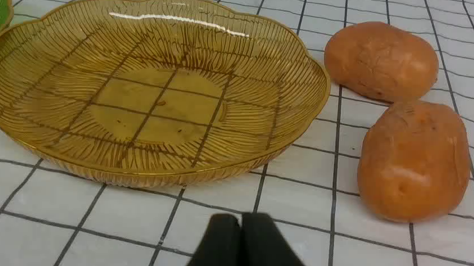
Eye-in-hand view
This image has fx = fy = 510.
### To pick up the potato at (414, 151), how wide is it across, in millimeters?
About 64 millimeters.

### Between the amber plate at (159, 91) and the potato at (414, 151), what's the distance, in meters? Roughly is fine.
About 0.21 meters.

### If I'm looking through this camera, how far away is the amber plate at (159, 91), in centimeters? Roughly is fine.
About 42 centimeters.

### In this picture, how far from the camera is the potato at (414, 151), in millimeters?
About 293 millimeters.

